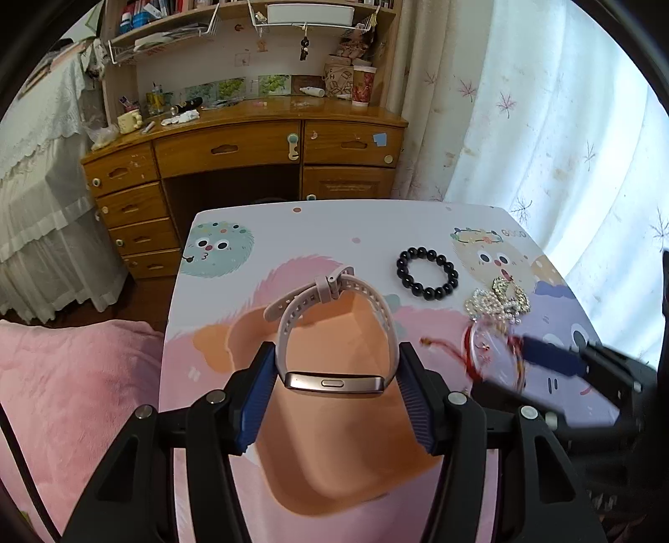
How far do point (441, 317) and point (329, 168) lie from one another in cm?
68.9

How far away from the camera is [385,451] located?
18.5 cm

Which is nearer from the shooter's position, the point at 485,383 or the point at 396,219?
the point at 485,383

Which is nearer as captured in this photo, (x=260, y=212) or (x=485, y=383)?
(x=485, y=383)

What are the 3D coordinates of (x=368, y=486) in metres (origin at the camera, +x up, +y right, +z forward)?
(-0.168, 0.029, 0.163)

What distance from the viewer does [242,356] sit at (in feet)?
0.681

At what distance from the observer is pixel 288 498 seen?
5.81 inches

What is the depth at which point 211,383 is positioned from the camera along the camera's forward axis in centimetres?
21.4

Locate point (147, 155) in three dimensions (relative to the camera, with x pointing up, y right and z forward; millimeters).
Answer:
(423, -610, 604)

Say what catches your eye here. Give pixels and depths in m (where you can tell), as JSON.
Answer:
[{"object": "orange tray", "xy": [335, 460], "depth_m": 0.179}, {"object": "fitness band", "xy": [335, 330]}, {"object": "wooden desk", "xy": [251, 146], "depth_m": 0.696}]

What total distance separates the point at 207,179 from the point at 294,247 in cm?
92.4

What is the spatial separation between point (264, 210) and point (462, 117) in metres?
0.523

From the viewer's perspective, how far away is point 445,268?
33.6 centimetres

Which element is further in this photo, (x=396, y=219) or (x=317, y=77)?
(x=317, y=77)

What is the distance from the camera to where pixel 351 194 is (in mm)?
903

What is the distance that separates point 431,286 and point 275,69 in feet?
3.991

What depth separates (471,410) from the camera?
0.223 feet

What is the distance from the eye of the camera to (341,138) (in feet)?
2.394
